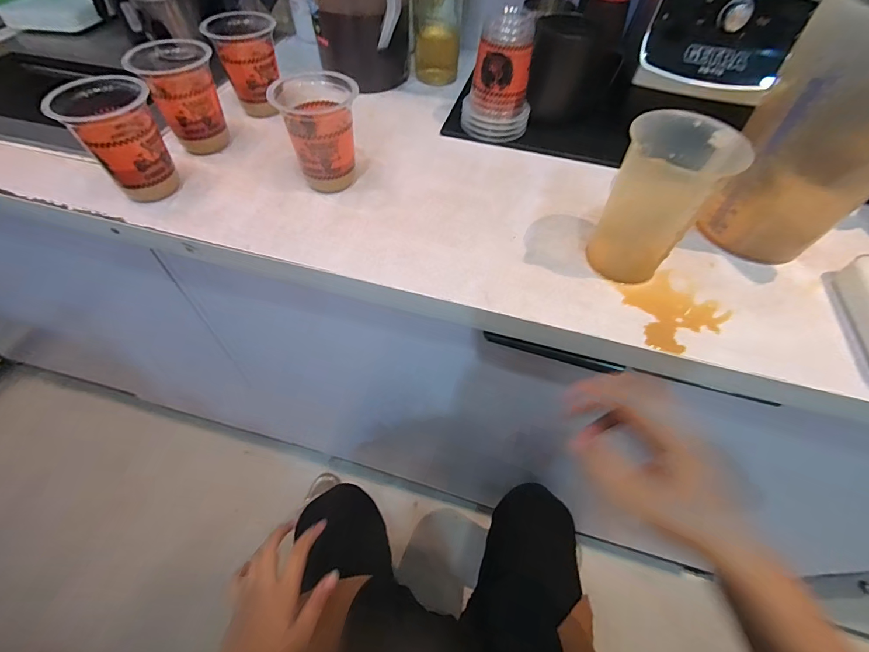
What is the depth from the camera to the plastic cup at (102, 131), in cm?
43.0
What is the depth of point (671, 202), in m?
0.337
